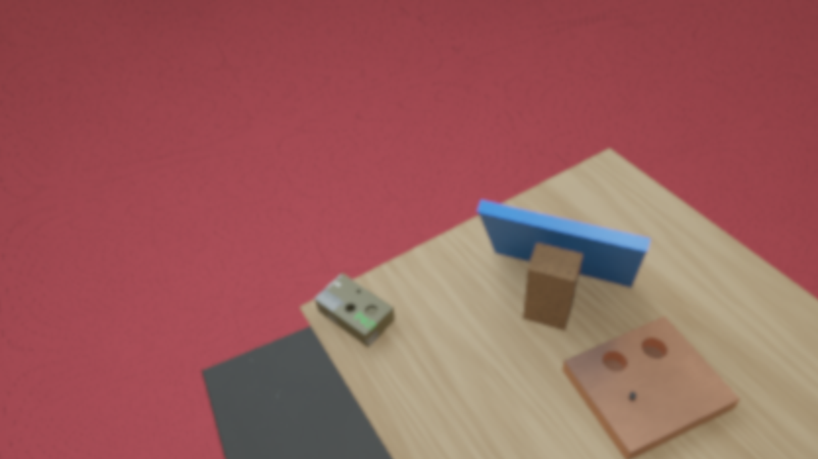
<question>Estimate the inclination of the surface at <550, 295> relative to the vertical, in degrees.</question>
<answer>0</answer>
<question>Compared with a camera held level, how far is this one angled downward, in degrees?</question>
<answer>47</answer>
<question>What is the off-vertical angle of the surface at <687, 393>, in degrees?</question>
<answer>90</answer>
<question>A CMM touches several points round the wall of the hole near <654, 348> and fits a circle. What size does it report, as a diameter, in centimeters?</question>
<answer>2.3</answer>
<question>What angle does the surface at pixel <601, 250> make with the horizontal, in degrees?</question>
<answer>64</answer>
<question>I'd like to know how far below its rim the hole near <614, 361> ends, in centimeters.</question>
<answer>1.6</answer>
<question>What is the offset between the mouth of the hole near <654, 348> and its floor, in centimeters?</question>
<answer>1.5</answer>
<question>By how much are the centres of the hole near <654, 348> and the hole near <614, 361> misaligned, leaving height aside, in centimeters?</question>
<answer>4.1</answer>
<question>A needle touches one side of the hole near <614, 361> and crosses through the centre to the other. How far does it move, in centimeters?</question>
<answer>2.2</answer>
